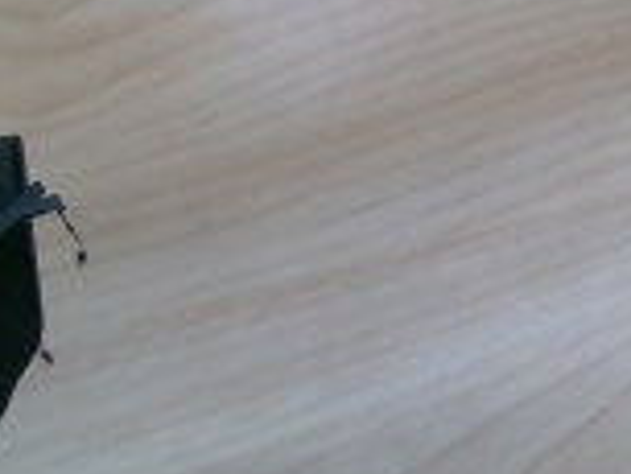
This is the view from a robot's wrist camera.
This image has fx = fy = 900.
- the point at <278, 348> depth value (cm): 14.4
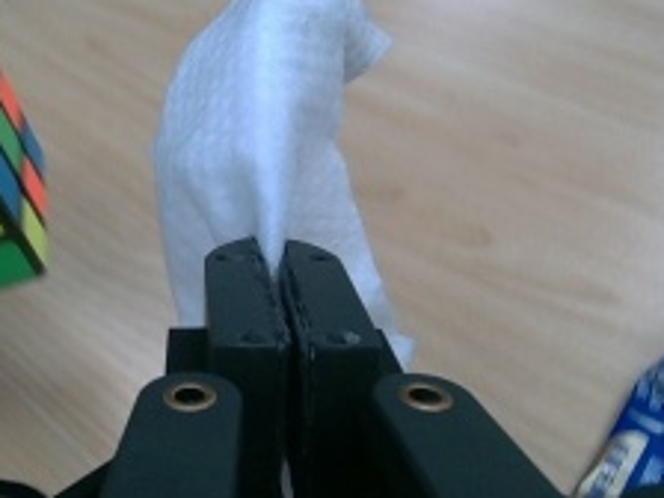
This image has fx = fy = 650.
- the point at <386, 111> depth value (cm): 33.4
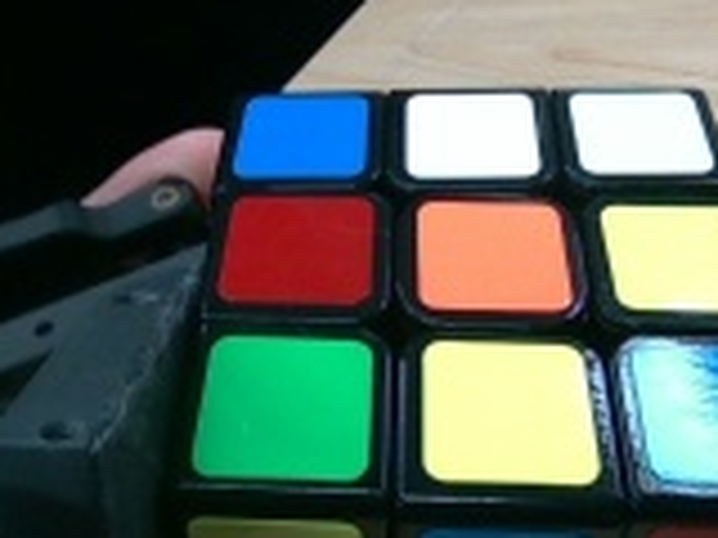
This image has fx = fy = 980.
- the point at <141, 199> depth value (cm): 16.1
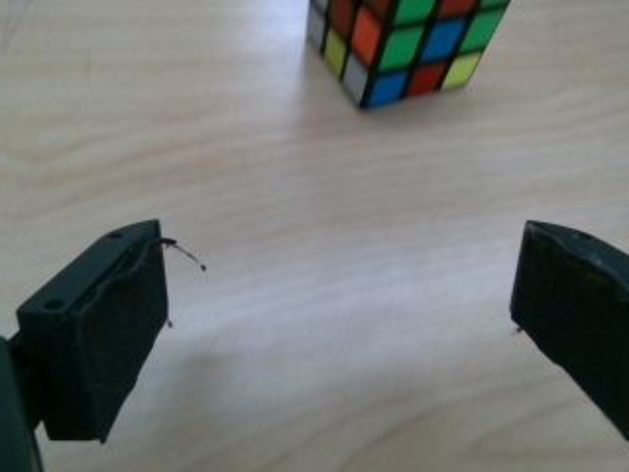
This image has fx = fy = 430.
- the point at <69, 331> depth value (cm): 6.1
